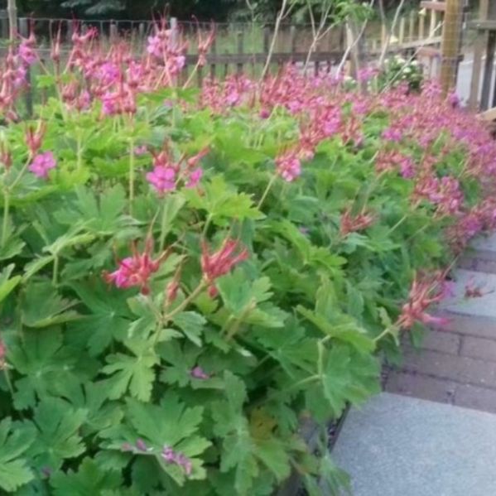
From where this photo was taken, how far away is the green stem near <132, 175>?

167.0cm

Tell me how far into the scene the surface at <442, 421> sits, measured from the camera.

196.5cm

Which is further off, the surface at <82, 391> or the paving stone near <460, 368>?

The paving stone near <460, 368>

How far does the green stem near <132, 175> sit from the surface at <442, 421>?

68.6cm

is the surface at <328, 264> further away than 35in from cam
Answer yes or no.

Yes

